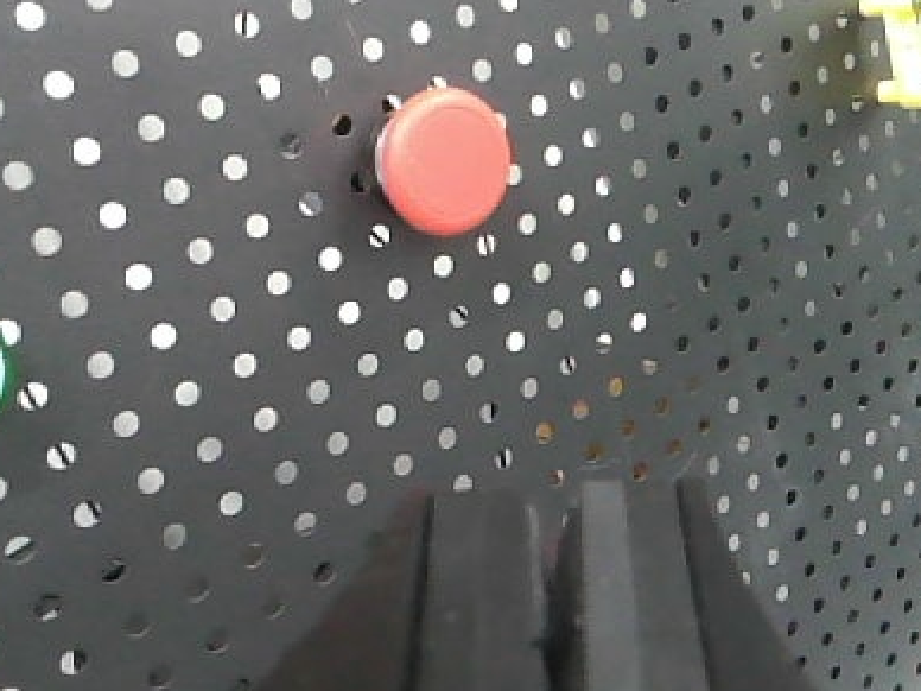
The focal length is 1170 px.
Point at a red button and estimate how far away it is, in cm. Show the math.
Pixel: (442, 150)
Edges: (396, 211), (495, 112)
Size in pixels = √((495 − 396)² + (211 − 112)²) = 140 px
Physical size ≈ 3.8 cm
Distance = focal length × physical size ÷ size in pixels = 1170 × 3.8 ÷ 140 = 31.8 cm
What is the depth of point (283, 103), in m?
0.306
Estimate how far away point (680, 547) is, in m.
0.098
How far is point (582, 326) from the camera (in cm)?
37.3
